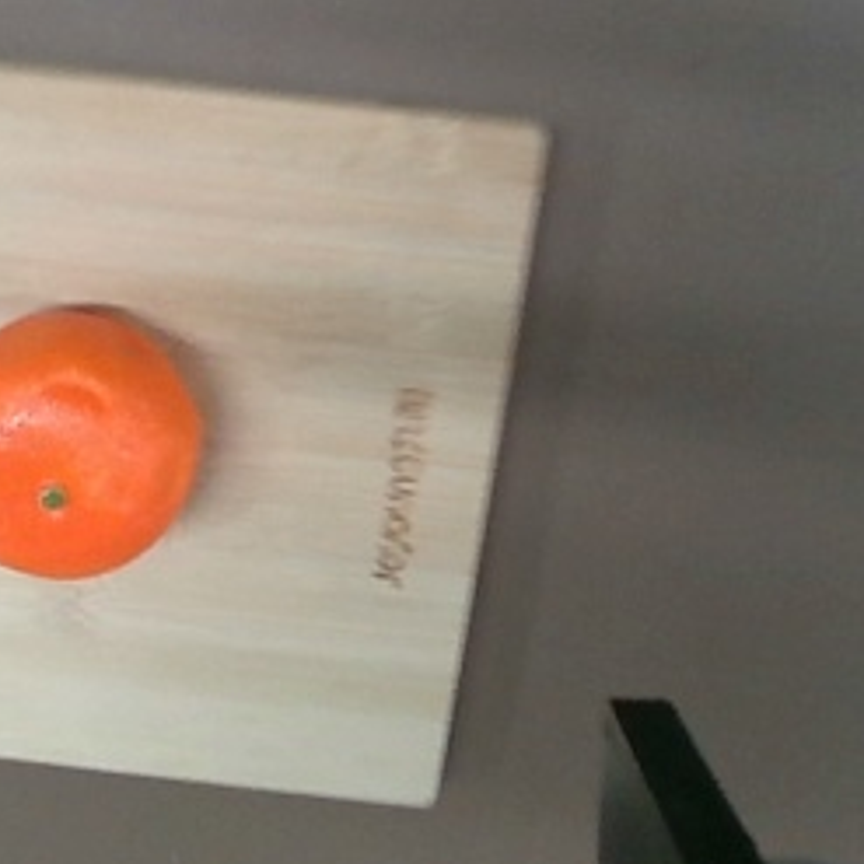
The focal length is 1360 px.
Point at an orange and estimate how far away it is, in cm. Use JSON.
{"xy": [64, 418], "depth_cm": 36.0}
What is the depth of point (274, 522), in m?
0.429
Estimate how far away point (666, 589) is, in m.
0.445
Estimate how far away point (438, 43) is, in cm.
39.0
